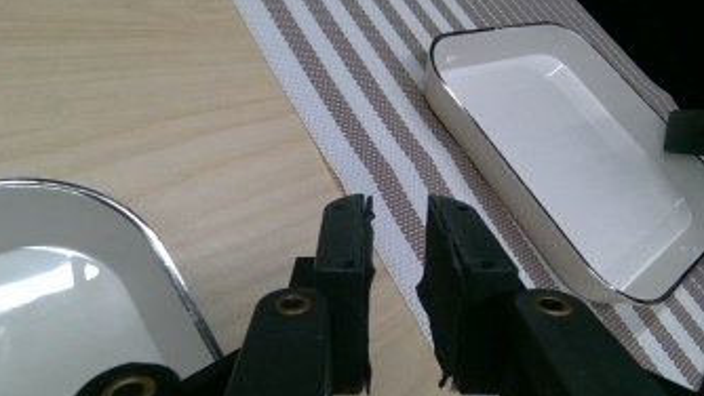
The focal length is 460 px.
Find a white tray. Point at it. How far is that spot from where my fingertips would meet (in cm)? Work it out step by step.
Where the fingertips would meet: at (399, 239), depth ≈ 11.2 cm
White tray: at (620, 207), depth ≈ 23.8 cm
Forward = object depth - fingertip depth = 23.8 - 11.2 = 12.6 cm
Right of the fingertips ≈ 12.8 cm
Down from the fingertips ≈ -0.9 cm
Straight-line distance = √(forward² + right² + down²) = √(12.6² + 12.8² + (-0.9)²) = 18.0 cm
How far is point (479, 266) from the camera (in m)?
0.075
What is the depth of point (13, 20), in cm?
15.6
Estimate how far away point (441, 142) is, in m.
0.210
